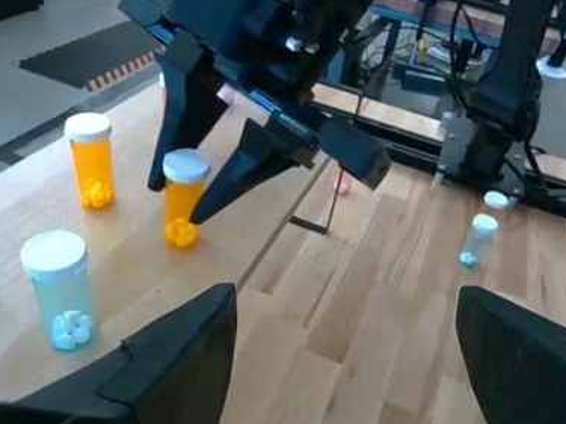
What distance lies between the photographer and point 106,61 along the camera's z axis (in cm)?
282.5

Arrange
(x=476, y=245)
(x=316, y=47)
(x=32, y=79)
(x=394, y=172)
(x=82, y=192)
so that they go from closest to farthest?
(x=316, y=47) < (x=82, y=192) < (x=476, y=245) < (x=394, y=172) < (x=32, y=79)

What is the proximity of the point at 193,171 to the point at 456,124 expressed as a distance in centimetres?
61.5

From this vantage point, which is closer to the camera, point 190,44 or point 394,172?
point 190,44

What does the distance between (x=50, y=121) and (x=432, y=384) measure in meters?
2.251

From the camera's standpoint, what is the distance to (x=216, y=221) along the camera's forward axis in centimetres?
34.8

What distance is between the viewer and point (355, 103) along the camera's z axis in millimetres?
874

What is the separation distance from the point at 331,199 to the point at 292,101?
0.342m

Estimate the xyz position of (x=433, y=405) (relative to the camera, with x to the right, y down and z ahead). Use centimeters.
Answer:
(13.3, 17.0, 41.7)

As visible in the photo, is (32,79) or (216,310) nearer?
(216,310)

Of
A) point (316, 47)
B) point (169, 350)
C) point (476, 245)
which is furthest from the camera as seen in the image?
point (476, 245)

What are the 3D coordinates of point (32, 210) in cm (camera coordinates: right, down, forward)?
(-16.7, -0.1, 33.5)

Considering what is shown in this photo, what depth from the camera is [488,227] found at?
0.535 meters

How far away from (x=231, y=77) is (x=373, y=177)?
0.345ft

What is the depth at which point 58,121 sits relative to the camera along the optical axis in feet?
7.461

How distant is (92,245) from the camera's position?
0.316 m

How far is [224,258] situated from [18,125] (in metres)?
2.224

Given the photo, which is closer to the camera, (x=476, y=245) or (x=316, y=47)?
(x=316, y=47)

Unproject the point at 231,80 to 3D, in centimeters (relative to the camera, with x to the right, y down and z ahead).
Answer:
(-3.0, -7.9, 29.8)

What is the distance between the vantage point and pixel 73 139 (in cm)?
31.1

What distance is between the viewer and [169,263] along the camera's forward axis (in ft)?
1.021

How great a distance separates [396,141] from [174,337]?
0.729 m

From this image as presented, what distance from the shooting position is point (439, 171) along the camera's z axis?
70.1cm
